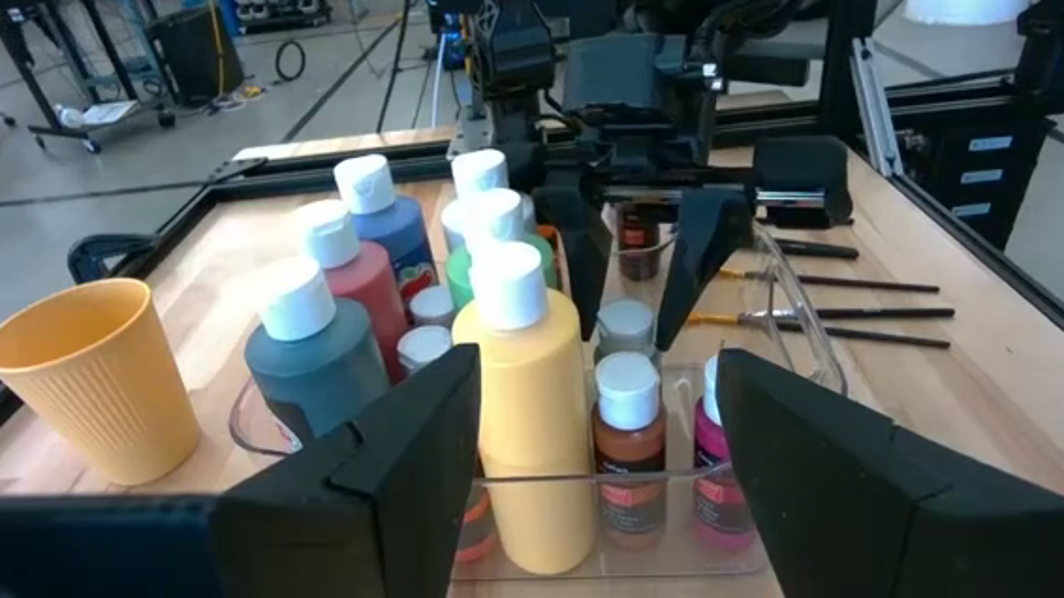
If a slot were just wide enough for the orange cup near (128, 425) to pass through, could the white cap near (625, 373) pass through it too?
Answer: yes
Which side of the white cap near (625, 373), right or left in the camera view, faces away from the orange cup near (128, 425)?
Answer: right
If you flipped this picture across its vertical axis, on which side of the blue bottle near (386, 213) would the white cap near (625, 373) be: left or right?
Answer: left
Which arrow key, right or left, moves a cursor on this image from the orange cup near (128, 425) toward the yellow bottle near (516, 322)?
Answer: right
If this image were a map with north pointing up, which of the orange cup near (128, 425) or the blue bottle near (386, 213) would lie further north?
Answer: the blue bottle
